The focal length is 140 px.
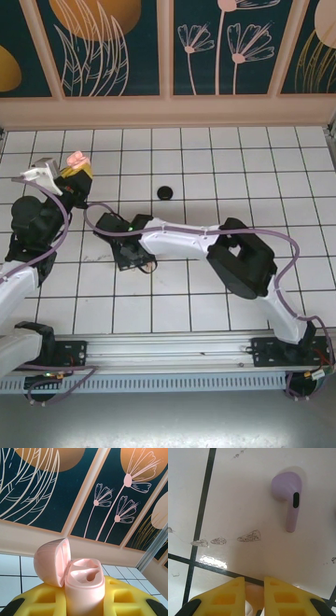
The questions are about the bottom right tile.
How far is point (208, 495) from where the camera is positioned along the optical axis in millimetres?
86

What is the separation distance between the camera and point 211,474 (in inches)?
3.28

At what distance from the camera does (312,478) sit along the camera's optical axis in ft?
0.259

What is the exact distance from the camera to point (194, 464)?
8.3cm

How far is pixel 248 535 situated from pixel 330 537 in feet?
0.165

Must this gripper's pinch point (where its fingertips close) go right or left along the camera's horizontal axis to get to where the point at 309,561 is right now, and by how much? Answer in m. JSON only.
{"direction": "right", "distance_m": 0.035}

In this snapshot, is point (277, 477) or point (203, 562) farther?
point (203, 562)

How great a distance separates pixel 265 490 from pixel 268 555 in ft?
0.134

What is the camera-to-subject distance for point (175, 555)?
0.316 ft

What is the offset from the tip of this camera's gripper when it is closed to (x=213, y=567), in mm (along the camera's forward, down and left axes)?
(3, -11, 28)

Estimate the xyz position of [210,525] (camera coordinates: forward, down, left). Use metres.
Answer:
(0.090, -0.004, 0.027)

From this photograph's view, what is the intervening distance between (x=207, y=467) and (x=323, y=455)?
0.067 m

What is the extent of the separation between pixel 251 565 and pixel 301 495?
54 mm

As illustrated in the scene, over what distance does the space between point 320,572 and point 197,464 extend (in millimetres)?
103

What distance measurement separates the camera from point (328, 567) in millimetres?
89

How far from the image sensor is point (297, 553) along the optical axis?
0.290 ft

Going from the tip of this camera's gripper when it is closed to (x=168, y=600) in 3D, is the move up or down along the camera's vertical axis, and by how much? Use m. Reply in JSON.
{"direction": "down", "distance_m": 0.018}

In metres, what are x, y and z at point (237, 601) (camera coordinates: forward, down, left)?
(0.061, 0.031, 0.007)

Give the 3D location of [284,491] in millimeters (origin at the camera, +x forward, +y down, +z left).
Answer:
(74, -21, -17)

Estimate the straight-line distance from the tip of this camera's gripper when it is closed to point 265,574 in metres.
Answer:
0.010

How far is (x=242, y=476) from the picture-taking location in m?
0.082

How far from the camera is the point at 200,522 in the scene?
0.295 feet
